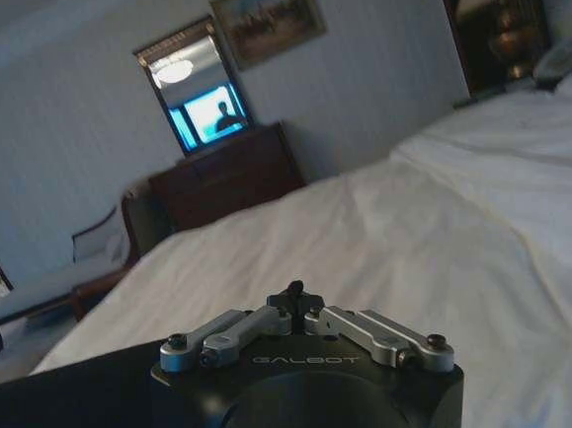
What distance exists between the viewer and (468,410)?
1.240 ft

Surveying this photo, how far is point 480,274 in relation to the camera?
1.882 ft

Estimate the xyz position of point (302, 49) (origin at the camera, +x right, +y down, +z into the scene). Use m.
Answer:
(0.140, -1.388, 3.260)

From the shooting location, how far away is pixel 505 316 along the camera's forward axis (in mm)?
481

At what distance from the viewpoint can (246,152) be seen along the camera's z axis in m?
3.004

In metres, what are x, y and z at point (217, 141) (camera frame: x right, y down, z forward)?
(-0.612, -0.650, 3.453)

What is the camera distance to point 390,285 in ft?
2.108

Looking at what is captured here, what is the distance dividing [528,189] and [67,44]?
3776 millimetres

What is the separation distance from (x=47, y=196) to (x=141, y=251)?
4.602 ft

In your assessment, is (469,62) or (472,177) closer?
(472,177)

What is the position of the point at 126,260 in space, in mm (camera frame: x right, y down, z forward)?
(-1248, 369, 2995)

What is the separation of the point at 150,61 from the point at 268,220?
260.5 cm

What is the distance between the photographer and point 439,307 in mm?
543

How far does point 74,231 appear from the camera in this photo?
147.45 inches

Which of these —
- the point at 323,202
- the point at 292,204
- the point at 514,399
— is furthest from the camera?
the point at 292,204

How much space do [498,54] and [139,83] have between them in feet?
9.030

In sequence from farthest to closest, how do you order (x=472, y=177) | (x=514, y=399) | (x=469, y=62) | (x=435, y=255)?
1. (x=469, y=62)
2. (x=472, y=177)
3. (x=435, y=255)
4. (x=514, y=399)

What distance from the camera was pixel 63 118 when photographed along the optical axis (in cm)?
345.3

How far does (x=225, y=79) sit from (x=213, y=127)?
0.427m

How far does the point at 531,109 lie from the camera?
3.364 ft

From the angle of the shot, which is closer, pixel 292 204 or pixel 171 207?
pixel 292 204

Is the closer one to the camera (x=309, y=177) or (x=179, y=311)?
(x=179, y=311)

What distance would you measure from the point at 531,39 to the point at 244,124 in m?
2.155
